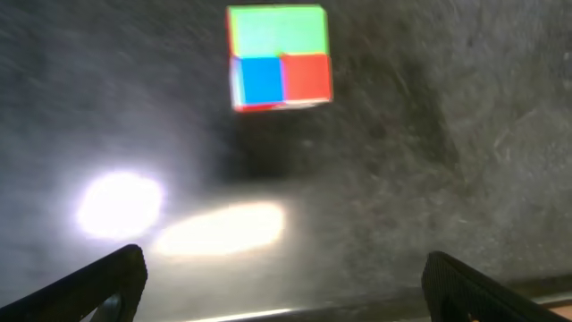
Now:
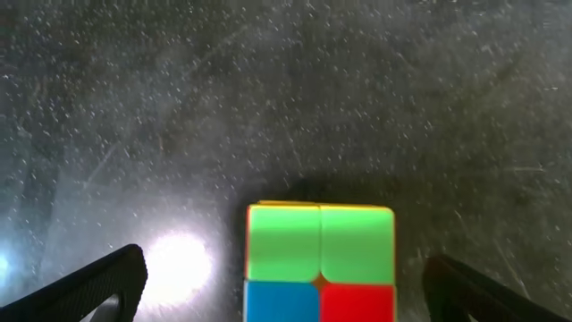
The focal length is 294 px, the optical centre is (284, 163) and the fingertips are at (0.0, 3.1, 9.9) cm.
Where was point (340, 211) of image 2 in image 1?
[288, 8]
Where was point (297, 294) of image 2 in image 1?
[269, 65]
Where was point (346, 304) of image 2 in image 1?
[299, 68]
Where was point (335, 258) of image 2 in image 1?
[290, 39]
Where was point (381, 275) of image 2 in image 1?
[319, 46]
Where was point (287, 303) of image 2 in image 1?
[263, 71]
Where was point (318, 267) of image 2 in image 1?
[280, 46]
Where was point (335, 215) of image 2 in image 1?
[286, 10]
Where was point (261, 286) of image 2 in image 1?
[246, 62]
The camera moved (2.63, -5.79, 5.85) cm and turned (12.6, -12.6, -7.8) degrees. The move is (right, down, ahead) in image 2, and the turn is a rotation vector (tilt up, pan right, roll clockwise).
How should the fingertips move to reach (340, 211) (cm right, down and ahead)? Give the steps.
Match in image 1: (288, 8)
Lens distortion: small
Without the rotation = (288, 8) rotated by (-12.6, 12.6, 7.8) degrees = (367, 86)
Parallax in y = 86 − 211 = -125 px
Pixels from centre = 86 − 163 = -77 px
Depth = (focal length × move down − pixels from centre × move ahead) ÷ parallax = (294 × (-5.79) − (-77) × 5.85) ÷ (-125) = (-1702.26 − (-450.45)) ÷ (-125) = -1251.81 ÷ (-125) = 10.0 cm
Right of the camera = (x − centre x) × depth ÷ focal length = (340 − 284) × 10.0 ÷ 294 = 1.9 cm
Down from the camera = (y − centre y) × depth ÷ focal length = (211 − 163) × 10.0 ÷ 294 = 1.6 cm
Offset = (right, down, depth) − fingertips = (1.9, 1.6, 10.0) − (0.0, 3.1, 9.9) = (1.9, -1.5, 0.1) cm
Is that point where the fingertips would close? maybe
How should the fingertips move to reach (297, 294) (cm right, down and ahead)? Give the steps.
Match in image 1: (269, 65)
Lens distortion: small
Without the rotation = (269, 65) rotated by (-12.6, 12.6, 7.8) degrees = (342, 135)
Parallax in y = 135 − 294 = -159 px
Pixels from centre = 135 − 163 = -28 px
Depth = (focal length × move down − pixels from centre × move ahead) ÷ parallax = (294 × (-5.79) − (-28) × 5.85) ÷ (-159) = (-1702.26 − (-163.8)) ÷ (-159) = -1538.46 ÷ (-159) = 9.7 cm
Right of the camera = (x − centre x) × depth ÷ focal length = (297 − 284) × 9.7 ÷ 294 = 0.4 cm
Down from the camera = (y − centre y) × depth ÷ focal length = (294 − 163) × 9.7 ÷ 294 = 4.3 cm
Offset = (right, down, depth) − fingertips = (0.4, 4.3, 9.7) − (0.0, 3.1, 9.9) = (0.4, 1.2, -0.2) cm
Is that point where the fingertips would close? maybe
